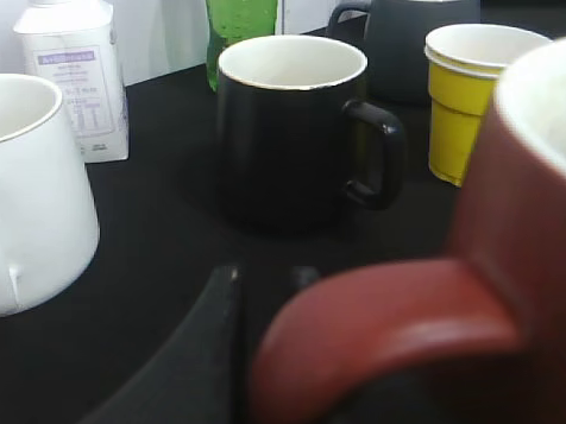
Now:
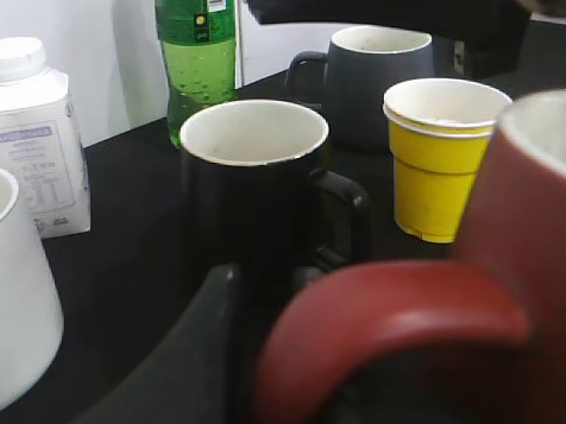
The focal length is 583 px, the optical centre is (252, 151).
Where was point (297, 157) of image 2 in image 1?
[334, 84]
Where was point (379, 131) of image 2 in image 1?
[419, 81]
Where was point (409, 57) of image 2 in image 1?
[455, 7]
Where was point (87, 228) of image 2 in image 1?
[125, 156]
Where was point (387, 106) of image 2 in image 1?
[428, 47]
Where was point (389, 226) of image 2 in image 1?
[422, 172]
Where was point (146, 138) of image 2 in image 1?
[185, 83]
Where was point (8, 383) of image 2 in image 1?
[45, 279]
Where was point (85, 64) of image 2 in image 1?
[128, 3]
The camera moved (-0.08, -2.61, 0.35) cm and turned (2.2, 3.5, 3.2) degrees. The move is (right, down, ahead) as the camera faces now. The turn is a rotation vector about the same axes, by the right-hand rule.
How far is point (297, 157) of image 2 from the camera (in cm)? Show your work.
In image 1: (334, 84)
Lens distortion: small
With the camera's turn undone = (334, 84) rotated by (-2.2, -3.5, -3.2) degrees = (295, 104)
Shift in y = 104 - 157 = -53 px
Pixels from centre = 104 - 151 = -47 px
Depth = (focal length * move down - pixels from centre * move ahead) / shift = (583 * (-2.61) - (-47) * 0.35) / (-53) = (-1521.63 - (-16.45)) / (-53) = -1505.18 / (-53) = 28.4 cm
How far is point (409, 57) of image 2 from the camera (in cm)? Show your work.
In image 1: (455, 7)
Lens distortion: small
With the camera's turn undone = (455, 7) rotated by (-2.2, -3.5, -3.2) degrees = (407, 23)
Shift in y = 23 - 57 = -34 px
Pixels from centre = 23 - 151 = -128 px
Depth = (focal length * move down - pixels from centre * move ahead) / shift = (583 * (-2.61) - (-128) * 0.35) / (-34) = (-1521.63 - (-44.8)) / (-34) = -1476.83 / (-34) = 43.4 cm
